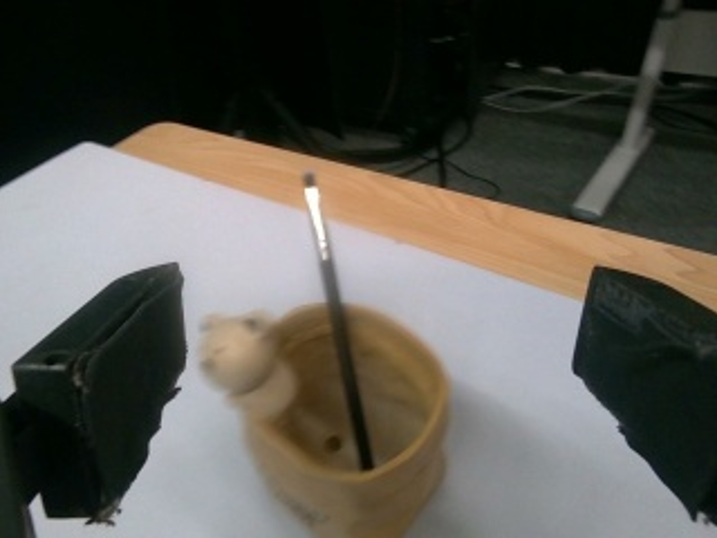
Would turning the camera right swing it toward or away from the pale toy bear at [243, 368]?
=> Away from.
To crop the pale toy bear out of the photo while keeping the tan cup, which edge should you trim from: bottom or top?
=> Top.
